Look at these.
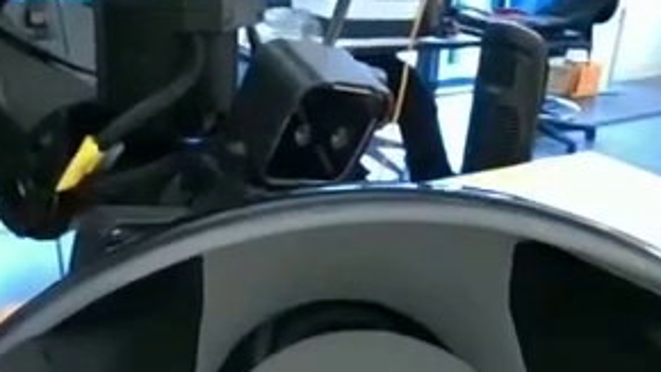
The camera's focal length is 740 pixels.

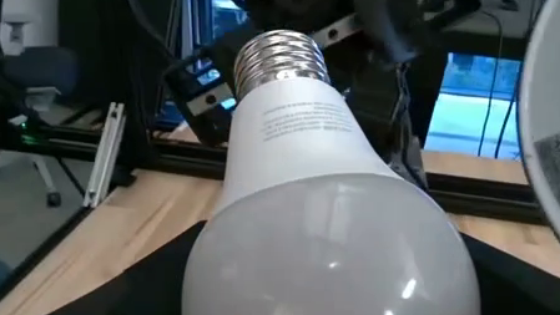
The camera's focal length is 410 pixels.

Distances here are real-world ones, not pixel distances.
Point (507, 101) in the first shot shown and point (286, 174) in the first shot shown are 120.4 centimeters apart.
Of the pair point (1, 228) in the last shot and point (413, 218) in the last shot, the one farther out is point (1, 228) in the last shot.
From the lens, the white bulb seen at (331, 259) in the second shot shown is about 7.0 centimeters away.
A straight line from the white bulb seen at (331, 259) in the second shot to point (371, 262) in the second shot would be 0.7 centimeters long.
